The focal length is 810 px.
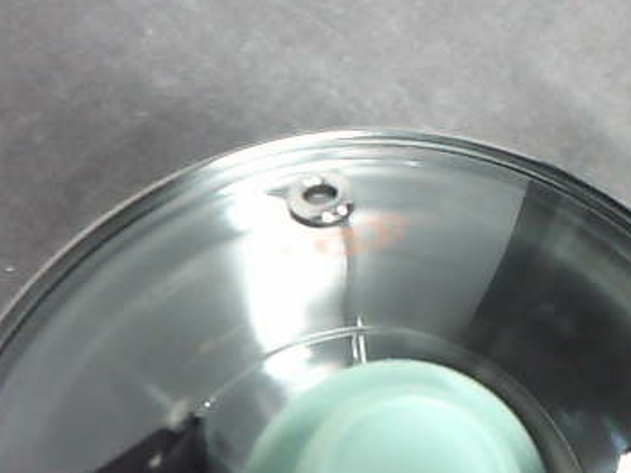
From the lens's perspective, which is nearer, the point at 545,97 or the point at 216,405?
the point at 216,405

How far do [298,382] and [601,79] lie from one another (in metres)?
0.230

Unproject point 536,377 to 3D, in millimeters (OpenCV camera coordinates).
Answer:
(53, 34, 190)

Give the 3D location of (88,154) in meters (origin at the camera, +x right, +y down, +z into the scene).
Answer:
(-0.088, -0.032, 0.335)

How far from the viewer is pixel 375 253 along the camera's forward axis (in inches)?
7.44

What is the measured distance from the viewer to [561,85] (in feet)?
1.142

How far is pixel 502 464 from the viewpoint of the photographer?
0.354 feet

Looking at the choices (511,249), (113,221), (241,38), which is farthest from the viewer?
(241,38)

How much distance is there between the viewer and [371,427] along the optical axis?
109 millimetres

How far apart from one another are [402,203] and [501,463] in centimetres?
8.6

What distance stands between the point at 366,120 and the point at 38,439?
0.214 m

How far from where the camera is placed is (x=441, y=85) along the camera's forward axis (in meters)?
0.348

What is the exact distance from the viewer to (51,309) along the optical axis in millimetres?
155

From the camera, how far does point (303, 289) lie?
18.9 cm

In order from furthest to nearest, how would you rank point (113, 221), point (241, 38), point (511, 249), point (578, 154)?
1. point (241, 38)
2. point (578, 154)
3. point (511, 249)
4. point (113, 221)

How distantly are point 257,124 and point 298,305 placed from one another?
163mm

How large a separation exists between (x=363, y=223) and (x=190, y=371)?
0.050m

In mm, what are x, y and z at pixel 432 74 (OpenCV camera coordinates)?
(51, -71, 350)

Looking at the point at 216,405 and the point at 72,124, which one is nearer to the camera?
the point at 216,405

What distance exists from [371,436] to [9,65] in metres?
0.292

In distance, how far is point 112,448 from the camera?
171mm

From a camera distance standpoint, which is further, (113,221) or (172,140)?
(172,140)

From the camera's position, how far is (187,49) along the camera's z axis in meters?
0.355
